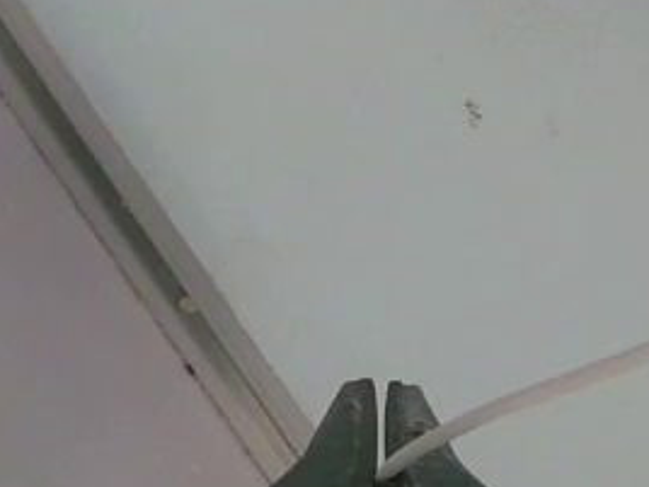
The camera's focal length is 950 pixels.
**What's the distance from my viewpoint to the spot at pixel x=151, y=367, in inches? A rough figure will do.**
That's 13 in.

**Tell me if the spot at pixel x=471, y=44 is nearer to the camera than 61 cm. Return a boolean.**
True

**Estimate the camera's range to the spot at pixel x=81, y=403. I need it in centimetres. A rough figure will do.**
I'd say 31 cm.

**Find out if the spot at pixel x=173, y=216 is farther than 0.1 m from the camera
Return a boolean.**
True

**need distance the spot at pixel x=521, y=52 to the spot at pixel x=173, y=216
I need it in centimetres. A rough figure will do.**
Estimated: 13 cm.

